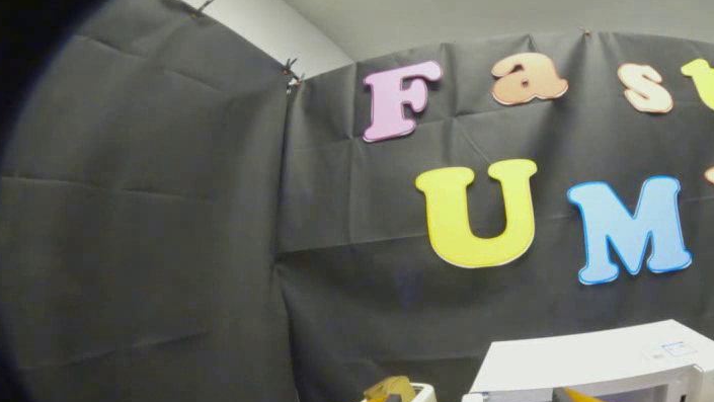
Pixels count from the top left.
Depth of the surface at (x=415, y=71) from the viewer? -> ~1.136 m
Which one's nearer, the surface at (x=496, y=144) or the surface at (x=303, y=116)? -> The surface at (x=496, y=144)
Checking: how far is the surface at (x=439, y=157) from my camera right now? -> ~0.961 m
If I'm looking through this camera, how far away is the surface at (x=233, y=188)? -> ~0.963 m
